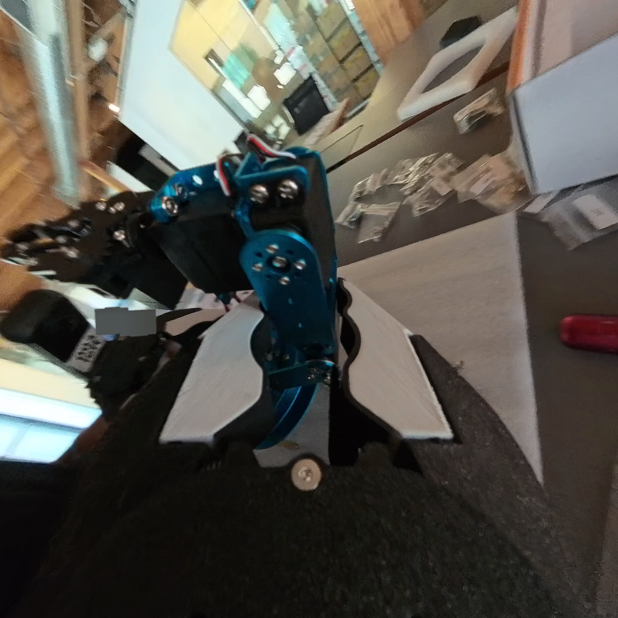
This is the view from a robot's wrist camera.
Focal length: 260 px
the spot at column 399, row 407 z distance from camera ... 6.9 centimetres.
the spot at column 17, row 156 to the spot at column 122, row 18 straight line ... 261.2 centimetres.
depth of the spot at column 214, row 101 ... 462.2 centimetres.
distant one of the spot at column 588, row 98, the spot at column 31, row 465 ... The spot at column 31, row 465.
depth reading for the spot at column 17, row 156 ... 395.5 centimetres.
